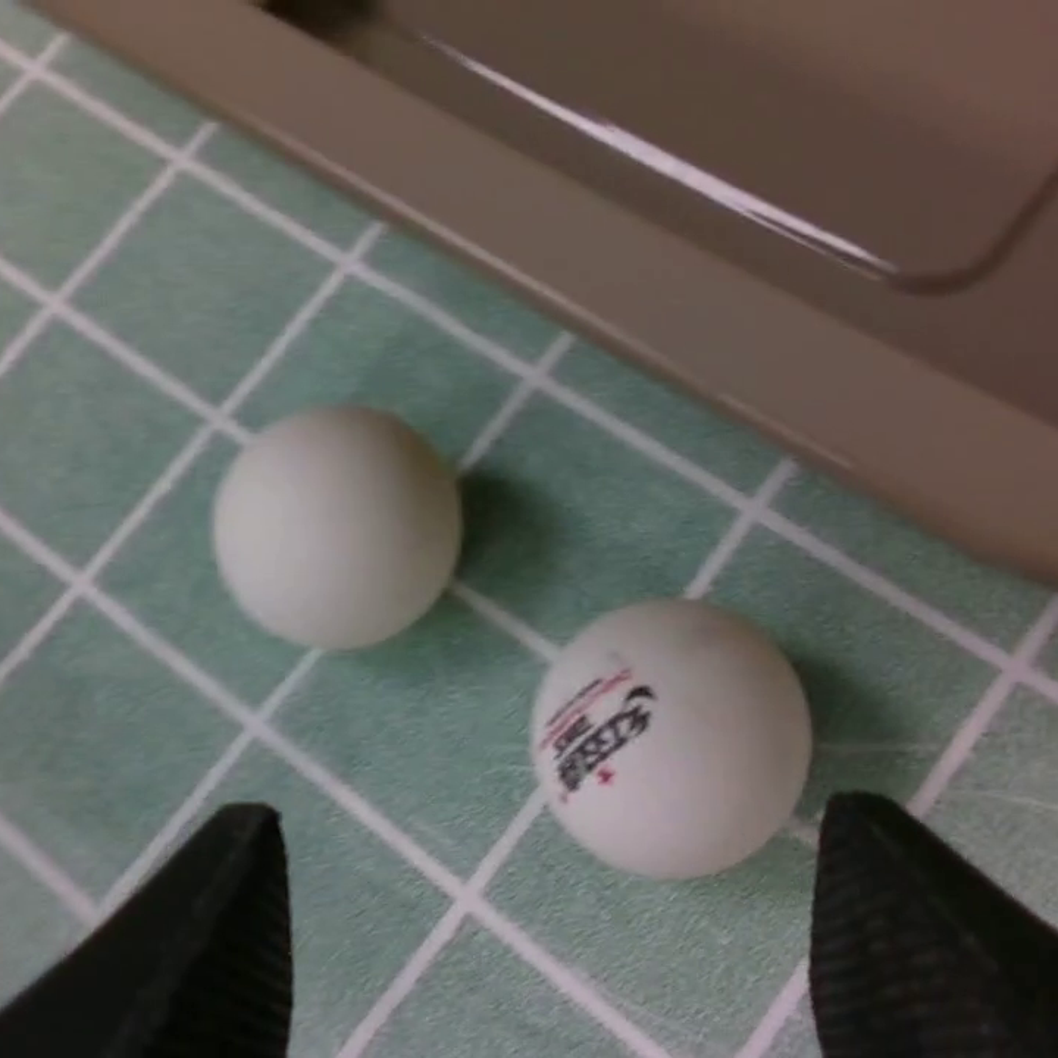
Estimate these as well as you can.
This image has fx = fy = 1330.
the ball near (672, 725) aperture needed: 3.9 centimeters
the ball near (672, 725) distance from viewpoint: 17.5 centimeters
